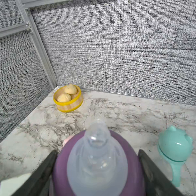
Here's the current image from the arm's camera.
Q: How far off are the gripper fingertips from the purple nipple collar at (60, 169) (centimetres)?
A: I'd put it at 3.2 cm.
